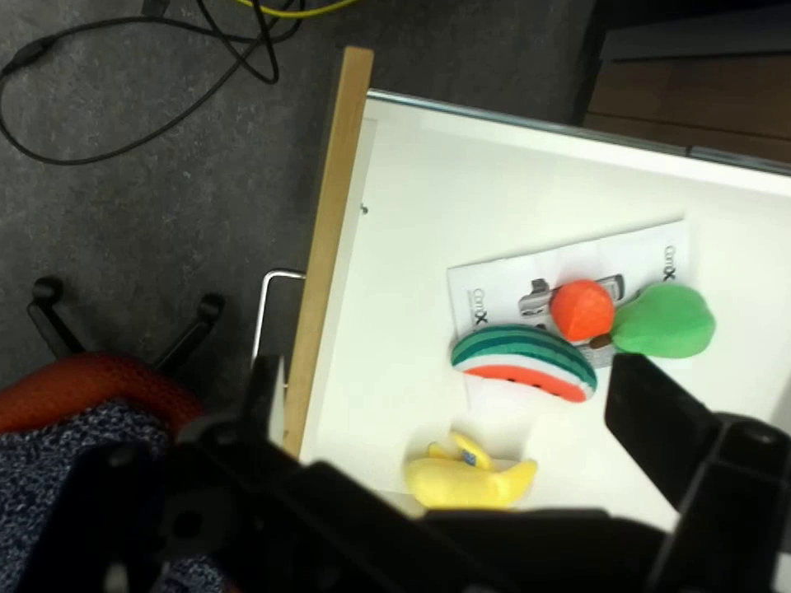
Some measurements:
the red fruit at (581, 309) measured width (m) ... 0.051
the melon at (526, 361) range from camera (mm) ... 512
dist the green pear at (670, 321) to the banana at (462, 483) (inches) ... 9.2
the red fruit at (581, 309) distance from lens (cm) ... 50.7
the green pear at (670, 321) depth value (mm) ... 503
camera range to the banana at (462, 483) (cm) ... 57.5
